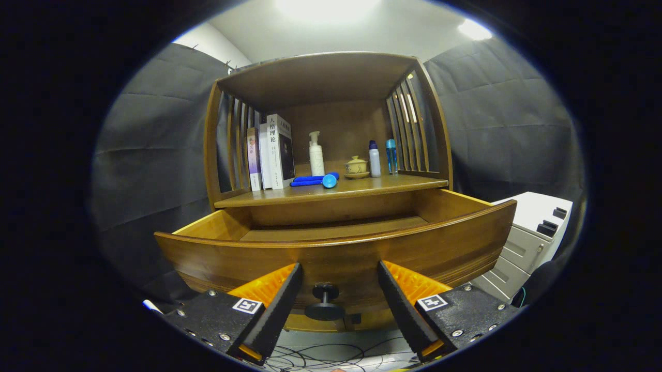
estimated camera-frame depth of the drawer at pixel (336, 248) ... 5.4 inches
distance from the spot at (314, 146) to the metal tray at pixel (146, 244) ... not in this picture
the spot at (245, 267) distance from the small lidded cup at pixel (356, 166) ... 18.2 inches
